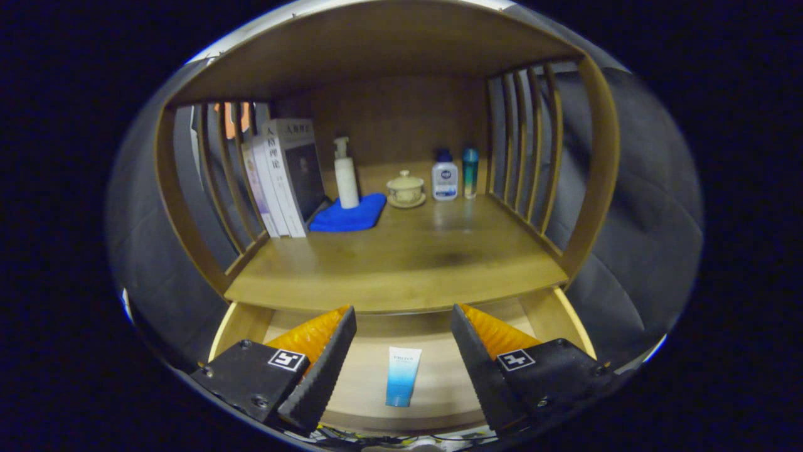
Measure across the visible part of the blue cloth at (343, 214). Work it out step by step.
True span ≈ 14.3 cm
Edge pixels: (313, 219), (381, 209)
Span in the image = √((381 − 313)² + (219 − 209)²) = 69 px
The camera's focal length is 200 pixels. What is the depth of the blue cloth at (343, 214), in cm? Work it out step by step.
Distance = focal length × true span ÷ span in the image = 200 × 14.3 ÷ 69 = 41.4 cm
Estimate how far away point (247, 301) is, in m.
0.204
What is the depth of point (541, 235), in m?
0.280
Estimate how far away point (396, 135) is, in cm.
41.1
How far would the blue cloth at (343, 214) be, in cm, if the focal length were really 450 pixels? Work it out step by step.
Distance = focal length × true span ÷ span in the image = 450 × 14.3 ÷ 69 = 93.3 cm
